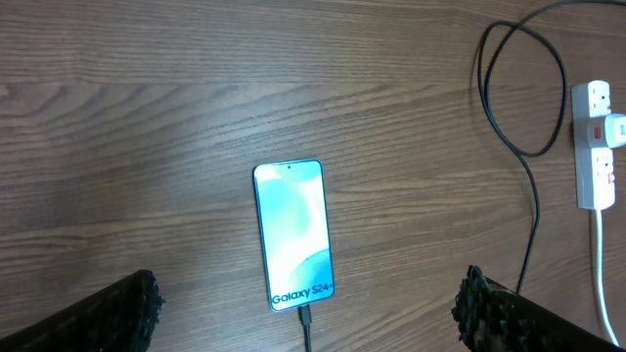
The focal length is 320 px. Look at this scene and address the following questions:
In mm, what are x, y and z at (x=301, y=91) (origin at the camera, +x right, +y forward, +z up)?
(-13, 349, 94)

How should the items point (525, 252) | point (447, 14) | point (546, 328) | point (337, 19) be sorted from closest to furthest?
point (546, 328) → point (337, 19) → point (447, 14) → point (525, 252)

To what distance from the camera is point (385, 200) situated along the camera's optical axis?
1.286 feet

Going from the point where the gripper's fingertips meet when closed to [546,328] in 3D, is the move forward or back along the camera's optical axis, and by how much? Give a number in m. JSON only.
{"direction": "back", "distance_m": 0.031}

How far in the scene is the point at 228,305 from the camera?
1.075ft

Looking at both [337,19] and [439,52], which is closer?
[337,19]

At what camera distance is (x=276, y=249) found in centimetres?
33.6

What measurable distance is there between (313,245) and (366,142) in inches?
5.37

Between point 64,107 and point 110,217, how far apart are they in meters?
0.103

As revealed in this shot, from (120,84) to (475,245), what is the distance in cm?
47.3

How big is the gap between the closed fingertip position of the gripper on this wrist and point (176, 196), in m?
0.250

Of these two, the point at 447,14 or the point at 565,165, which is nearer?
the point at 447,14

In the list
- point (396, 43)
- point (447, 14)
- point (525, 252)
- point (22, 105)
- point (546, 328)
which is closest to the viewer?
point (546, 328)

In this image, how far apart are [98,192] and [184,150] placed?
83 mm

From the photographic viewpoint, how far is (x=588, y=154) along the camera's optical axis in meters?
0.504

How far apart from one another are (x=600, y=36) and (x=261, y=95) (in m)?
0.601

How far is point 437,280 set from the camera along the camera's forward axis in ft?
1.395

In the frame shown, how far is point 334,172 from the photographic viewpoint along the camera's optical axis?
36.6 centimetres

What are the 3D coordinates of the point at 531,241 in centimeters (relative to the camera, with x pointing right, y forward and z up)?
(33.7, 48.7, -10.0)

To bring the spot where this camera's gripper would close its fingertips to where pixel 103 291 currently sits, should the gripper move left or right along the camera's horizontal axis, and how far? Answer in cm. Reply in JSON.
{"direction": "left", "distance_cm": 5.1}

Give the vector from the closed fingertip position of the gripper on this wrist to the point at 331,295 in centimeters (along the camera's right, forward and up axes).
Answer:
(2.1, 26.6, -10.2)

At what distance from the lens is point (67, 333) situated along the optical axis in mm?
62

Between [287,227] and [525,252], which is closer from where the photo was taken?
[287,227]

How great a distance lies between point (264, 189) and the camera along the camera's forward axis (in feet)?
1.080

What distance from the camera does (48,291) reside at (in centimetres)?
27.3

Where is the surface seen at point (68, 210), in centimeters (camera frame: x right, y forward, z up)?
(-21.5, 27.6, -3.0)

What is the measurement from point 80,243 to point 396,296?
34.8cm
